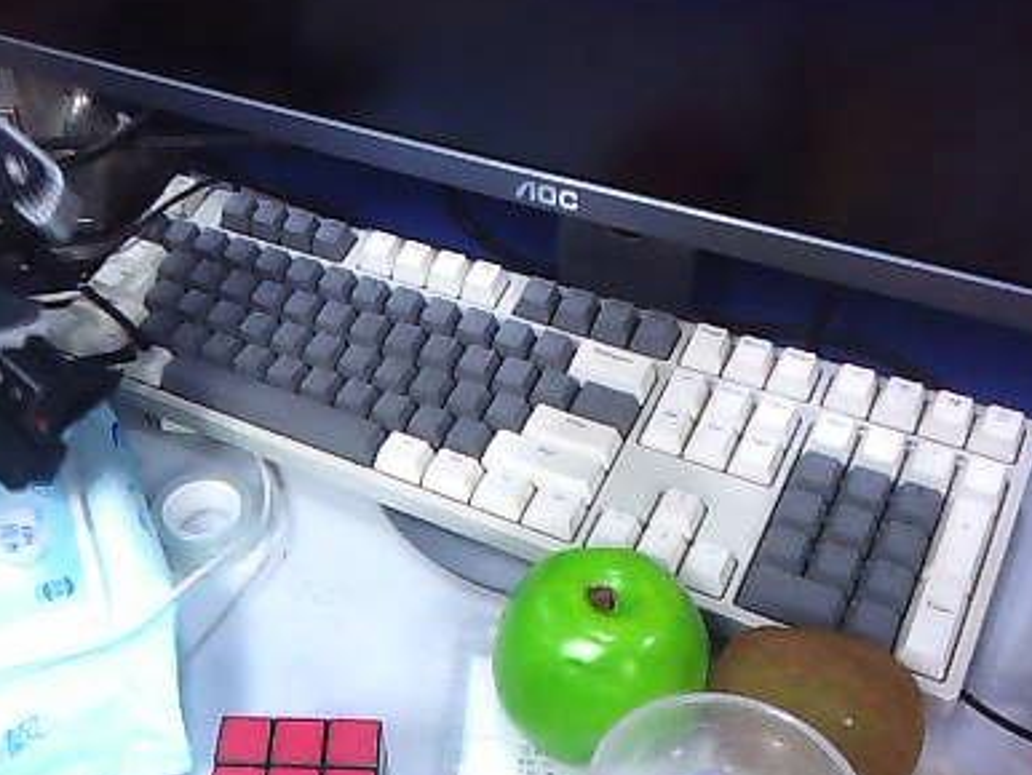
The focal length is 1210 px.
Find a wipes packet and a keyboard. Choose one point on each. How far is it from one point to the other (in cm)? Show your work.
Wipes packet: pixel (22, 599), depth ≈ 48.8 cm
Keyboard: pixel (538, 418), depth ≈ 53.4 cm
Offset in the image plane ≈ 22.7 cm
Depth offset = 53.4 - 48.8 = 4.6 cm
Total distance = sqrt(offset in the image plane^2 + depth offset^2) = sqrt(22.7^2 + 4.6^2) = 23.2 cm
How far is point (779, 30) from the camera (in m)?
0.343
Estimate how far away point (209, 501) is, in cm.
55.6
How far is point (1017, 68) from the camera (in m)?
0.319
